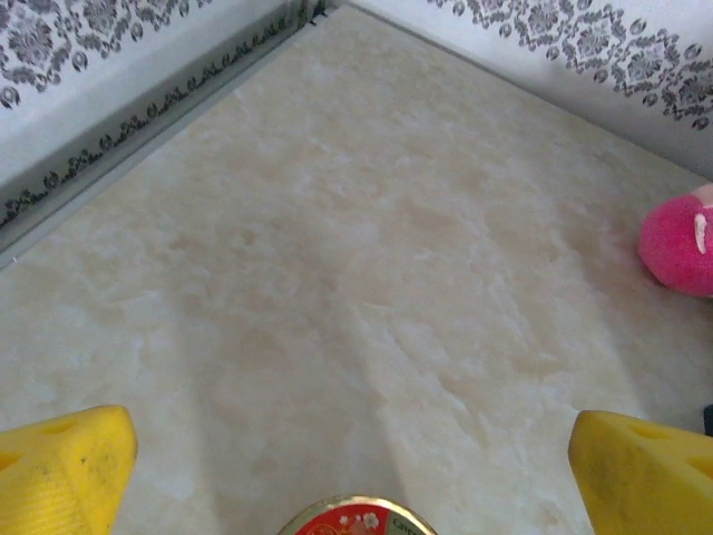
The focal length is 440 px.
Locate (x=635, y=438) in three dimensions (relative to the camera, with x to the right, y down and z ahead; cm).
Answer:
(5.0, 2.9, 7.6)

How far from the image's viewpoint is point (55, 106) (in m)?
0.326

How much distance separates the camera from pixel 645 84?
476 mm

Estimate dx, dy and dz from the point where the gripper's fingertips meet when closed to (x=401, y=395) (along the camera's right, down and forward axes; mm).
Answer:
(33, 45, 187)

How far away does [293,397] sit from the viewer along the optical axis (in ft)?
0.870

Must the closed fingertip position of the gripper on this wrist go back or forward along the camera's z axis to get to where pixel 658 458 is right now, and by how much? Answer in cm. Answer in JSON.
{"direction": "back", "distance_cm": 2.4}

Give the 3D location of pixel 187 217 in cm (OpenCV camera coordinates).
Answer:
(-11.8, -3.9, 32.0)

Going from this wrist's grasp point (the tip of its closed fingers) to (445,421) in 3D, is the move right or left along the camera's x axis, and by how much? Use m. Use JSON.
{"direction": "right", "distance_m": 0.060}

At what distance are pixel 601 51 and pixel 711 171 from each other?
19.4 centimetres

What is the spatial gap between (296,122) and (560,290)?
27.4 centimetres

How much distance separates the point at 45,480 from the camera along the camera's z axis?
0.068 meters

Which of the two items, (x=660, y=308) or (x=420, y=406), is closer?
(x=420, y=406)

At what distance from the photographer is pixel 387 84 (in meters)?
0.467

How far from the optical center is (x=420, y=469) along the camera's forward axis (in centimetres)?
25.8

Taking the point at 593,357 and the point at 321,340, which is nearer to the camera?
the point at 321,340

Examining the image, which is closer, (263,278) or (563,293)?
(263,278)

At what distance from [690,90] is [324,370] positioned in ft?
1.620

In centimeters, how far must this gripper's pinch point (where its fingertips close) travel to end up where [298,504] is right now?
17.0

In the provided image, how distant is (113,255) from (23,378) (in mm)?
89

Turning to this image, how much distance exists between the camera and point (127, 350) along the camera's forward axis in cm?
26.0

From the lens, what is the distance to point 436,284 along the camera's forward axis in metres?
0.335

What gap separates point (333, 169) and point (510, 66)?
29.9cm

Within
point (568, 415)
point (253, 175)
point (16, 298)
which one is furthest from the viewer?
point (253, 175)

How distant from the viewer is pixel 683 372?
339mm

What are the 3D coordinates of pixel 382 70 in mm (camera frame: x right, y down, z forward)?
(37, -220, 480)

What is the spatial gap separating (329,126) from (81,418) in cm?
36.7

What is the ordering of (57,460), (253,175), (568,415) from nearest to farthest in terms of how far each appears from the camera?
1. (57,460)
2. (568,415)
3. (253,175)
